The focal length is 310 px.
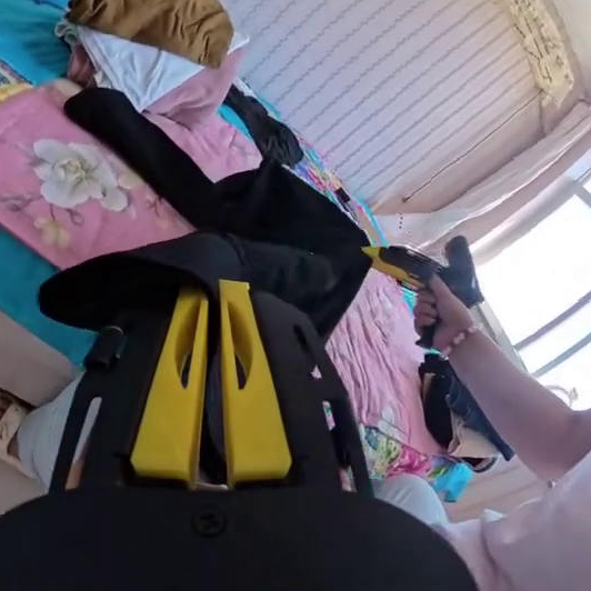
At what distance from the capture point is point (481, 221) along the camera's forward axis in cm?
236.0

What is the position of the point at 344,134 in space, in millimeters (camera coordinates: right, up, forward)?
(423, 1202, 2217)

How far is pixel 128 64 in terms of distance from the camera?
16.56 inches

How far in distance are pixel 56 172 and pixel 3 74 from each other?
0.859 feet

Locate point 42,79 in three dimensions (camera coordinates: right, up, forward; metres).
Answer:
(-0.412, 0.376, 0.332)

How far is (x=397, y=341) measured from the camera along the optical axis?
1.106 m

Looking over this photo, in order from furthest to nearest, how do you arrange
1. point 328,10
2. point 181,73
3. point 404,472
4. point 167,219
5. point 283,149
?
point 328,10 > point 283,149 > point 404,472 > point 181,73 > point 167,219

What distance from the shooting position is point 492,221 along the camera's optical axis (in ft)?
7.562

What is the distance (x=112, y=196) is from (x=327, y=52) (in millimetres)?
2151

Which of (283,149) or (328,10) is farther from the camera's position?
(328,10)

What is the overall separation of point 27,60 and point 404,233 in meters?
2.683

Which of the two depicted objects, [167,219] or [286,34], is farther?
[286,34]

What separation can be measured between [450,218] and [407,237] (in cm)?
40.5

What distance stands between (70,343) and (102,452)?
316mm

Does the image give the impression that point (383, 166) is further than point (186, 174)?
Yes

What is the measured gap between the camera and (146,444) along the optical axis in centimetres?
6.0

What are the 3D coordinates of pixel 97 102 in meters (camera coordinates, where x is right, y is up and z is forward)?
(-0.280, 0.288, 0.342)

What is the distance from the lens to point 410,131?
222.0 centimetres

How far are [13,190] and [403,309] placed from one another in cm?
155.0

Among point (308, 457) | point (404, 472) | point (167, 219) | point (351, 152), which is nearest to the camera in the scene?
point (308, 457)

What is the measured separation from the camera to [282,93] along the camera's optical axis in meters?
1.966

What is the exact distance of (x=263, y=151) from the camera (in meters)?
1.061

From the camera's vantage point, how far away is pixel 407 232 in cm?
259.5
